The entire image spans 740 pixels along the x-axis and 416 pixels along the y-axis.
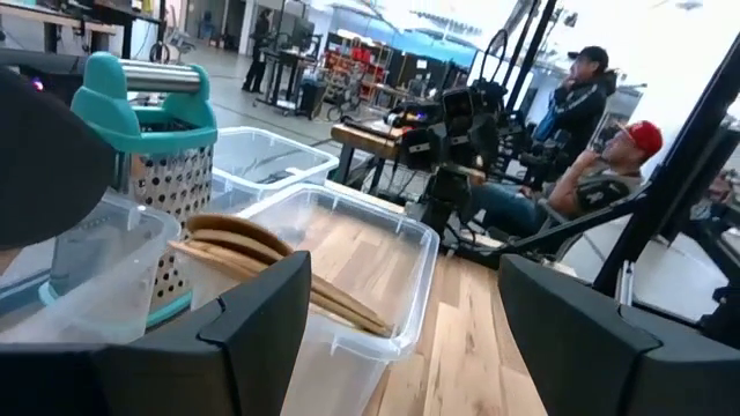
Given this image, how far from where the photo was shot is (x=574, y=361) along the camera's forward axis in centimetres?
7.3

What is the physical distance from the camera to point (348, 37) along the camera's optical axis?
5.38 metres

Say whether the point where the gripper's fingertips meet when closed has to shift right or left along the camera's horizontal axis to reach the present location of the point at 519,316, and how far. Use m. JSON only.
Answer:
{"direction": "right", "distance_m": 0.027}

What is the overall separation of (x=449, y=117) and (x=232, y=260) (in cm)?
46.0

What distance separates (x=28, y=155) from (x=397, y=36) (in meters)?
5.53

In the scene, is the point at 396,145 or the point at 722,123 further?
the point at 396,145

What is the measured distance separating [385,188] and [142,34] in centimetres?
327.2

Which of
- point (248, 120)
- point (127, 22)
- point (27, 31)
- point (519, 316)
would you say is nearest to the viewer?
point (519, 316)

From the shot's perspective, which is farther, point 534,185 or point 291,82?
point 291,82

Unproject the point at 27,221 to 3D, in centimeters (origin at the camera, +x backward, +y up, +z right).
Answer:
(-25.7, -0.7, -23.9)

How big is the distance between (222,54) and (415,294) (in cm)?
652.7

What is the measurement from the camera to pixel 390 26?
519.3cm

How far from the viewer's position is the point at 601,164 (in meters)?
2.02

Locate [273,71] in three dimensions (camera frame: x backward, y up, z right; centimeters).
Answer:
(-556.4, 209.4, -147.4)

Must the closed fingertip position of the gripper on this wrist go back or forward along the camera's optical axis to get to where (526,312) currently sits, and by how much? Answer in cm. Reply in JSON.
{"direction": "back", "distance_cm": 2.0}

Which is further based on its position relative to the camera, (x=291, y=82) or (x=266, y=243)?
(x=291, y=82)

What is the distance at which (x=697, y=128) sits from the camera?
61.8cm

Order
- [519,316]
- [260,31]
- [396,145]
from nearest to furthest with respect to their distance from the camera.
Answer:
[519,316] < [396,145] < [260,31]

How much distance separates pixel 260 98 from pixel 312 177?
229.56 inches

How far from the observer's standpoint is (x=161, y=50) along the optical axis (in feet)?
14.42

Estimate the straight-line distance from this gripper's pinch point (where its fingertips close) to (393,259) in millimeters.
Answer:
593

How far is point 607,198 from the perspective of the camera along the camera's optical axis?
1931 millimetres

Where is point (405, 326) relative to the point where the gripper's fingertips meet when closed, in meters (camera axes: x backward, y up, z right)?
(-0.160, -0.064, 0.014)

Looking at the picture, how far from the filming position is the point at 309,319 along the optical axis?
0.25 m

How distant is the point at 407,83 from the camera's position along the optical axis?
5.31 metres

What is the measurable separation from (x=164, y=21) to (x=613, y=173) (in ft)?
14.41

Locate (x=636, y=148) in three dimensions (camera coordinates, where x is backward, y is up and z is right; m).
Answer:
(-1.902, 0.323, 1.355)
